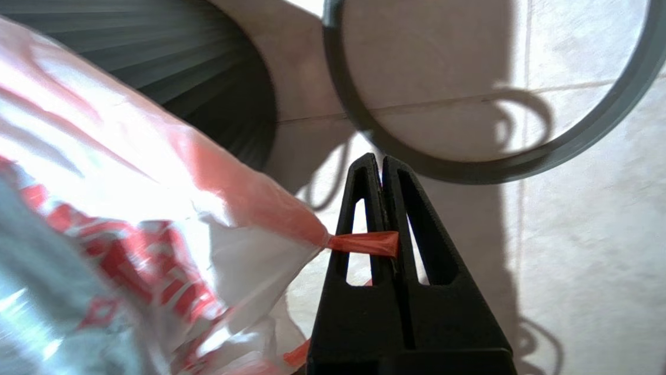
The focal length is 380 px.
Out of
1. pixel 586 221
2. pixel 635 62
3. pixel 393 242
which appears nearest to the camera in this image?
pixel 393 242

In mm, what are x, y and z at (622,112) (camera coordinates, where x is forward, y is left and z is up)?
(286, -228, 59)

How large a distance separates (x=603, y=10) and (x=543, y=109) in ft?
0.265

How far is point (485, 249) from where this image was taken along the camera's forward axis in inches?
14.96

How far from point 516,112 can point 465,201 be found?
0.093 m

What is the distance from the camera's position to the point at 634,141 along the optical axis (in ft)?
1.015

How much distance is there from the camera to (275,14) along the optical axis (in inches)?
11.96

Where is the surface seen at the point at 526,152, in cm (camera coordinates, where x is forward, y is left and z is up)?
(32.7, -17.1, 3.1)

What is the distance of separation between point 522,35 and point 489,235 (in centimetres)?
18.7

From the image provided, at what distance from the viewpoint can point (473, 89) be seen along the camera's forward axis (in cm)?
30.9

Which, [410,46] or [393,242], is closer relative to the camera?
[393,242]

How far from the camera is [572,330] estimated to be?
1.348ft

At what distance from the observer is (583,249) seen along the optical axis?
36.4cm

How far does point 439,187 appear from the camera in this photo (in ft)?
1.168

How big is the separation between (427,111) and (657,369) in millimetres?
413

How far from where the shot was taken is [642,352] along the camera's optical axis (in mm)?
411

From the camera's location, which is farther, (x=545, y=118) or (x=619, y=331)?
(x=619, y=331)

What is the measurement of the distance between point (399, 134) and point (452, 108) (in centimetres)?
5.0

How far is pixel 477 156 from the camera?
0.336 meters

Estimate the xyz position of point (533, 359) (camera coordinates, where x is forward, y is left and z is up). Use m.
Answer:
(0.438, -0.236, -0.203)

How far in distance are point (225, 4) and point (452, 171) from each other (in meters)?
0.236

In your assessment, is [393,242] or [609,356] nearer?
[393,242]

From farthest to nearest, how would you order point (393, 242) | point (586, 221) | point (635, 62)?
point (586, 221) > point (635, 62) > point (393, 242)
